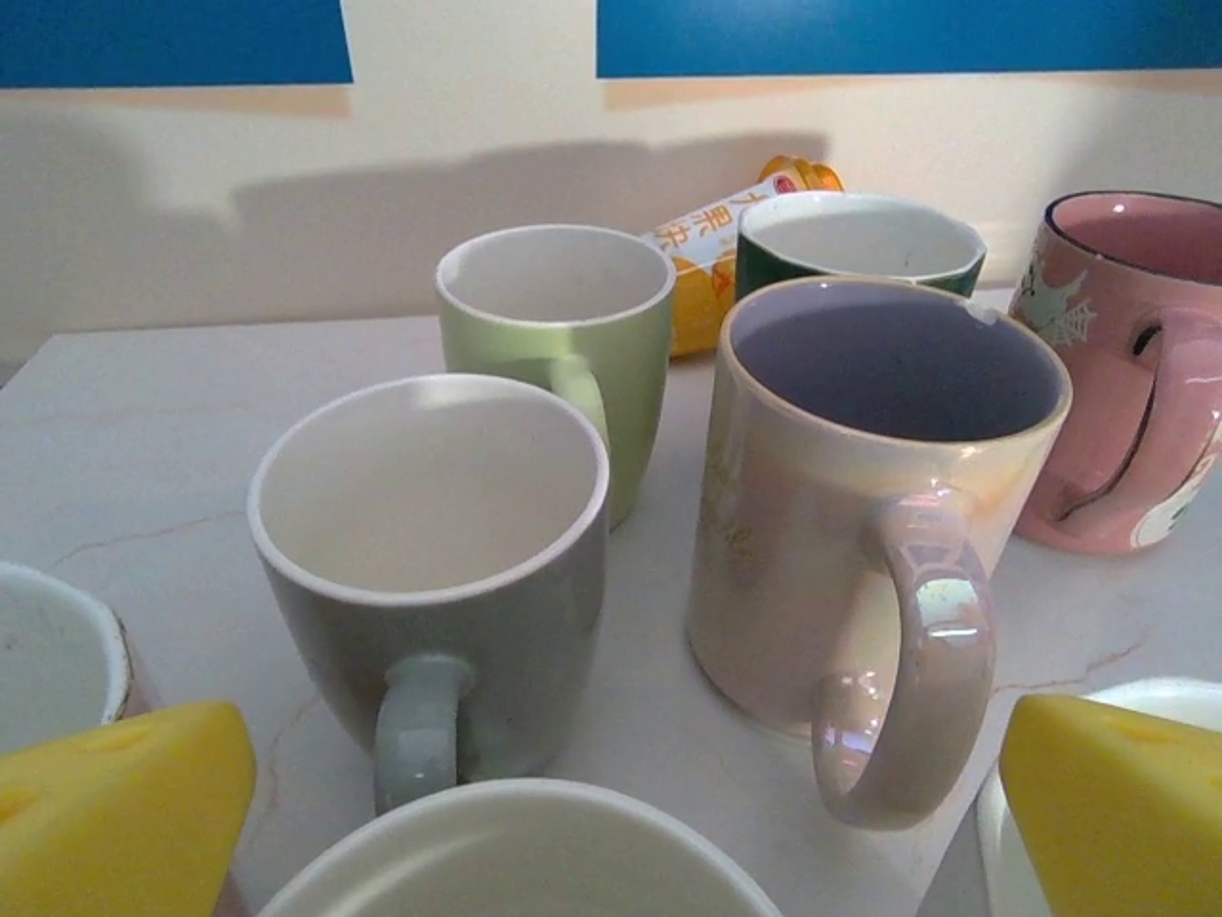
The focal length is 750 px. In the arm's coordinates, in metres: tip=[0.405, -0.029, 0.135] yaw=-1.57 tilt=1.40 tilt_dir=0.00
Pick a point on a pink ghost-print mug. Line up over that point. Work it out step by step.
Pink ghost-print mug: at (1129, 363)
Where the gripper would land: (620, 830)
Gap right in the image ~ 0.166 m
Gap up in the image ~ 0.159 m
Image right, in the arm's axes = (cos(yaw), sin(yaw)) = (cos(-1.57), sin(-1.57)) = (0.001, -1.000)
Image up, in the arm's axes = (-sin(yaw), cos(yaw)) = (1.000, 0.001)
Move = gap right * image right + gap up * image up = 0.166 * (0.001, -1.000) + 0.159 * (1.000, 0.001) = (0.159, -0.166) m
New position = tip + move = (0.405, -0.029) + (0.159, -0.166) = (0.564, -0.195) m
Distance to move = sqrt(0.159**2 + (-0.166)**2) = 0.230 m
Lined up to begin with (within 0.02 m)? 0.230 >= 0.02, so no
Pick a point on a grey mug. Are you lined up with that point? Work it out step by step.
Grey mug: at (428, 554)
Where the gripper would land: (620, 830)
Gap right in the image ~ -0.052 m
Gap up in the image ~ 0.096 m
Image right, in the arm's axes = (cos(yaw), sin(yaw)) = (cos(-1.57), sin(-1.57)) = (0.001, -1.000)
Image up, in the arm's axes = (-sin(yaw), cos(yaw)) = (1.000, 0.001)
Move = gap right * image right + gap up * image up = -0.052 * (0.001, -1.000) + 0.096 * (1.000, 0.001) = (0.096, 0.052) m
New position = tip + move = (0.405, -0.029) + (0.096, 0.052) = (0.501, 0.023) m
Distance to move = sqrt(0.096**2 + 0.052**2) = 0.109 m
Lined up (within 0.02 m)? 0.109 >= 0.02, so no
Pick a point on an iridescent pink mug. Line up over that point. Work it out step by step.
Iridescent pink mug: at (869, 497)
Where the gripper would land: (620, 830)
Gap right in the image ~ 0.055 m
Gap up in the image ~ 0.074 m
Image right, in the arm's axes = (cos(yaw), sin(yaw)) = (cos(-1.57), sin(-1.57)) = (0.001, -1.000)
Image up, in the arm's axes = (-sin(yaw), cos(yaw)) = (1.000, 0.001)
Move = gap right * image right + gap up * image up = 0.055 * (0.001, -1.000) + 0.074 * (1.000, 0.001) = (0.074, -0.055) m
New position = tip + move = (0.405, -0.029) + (0.074, -0.055) = (0.479, -0.084) m
Distance to move = sqrt(0.074**2 + (-0.055)**2) = 0.092 m
Lined up to begin with (within 0.02 m)? 0.092 >= 0.02, so no
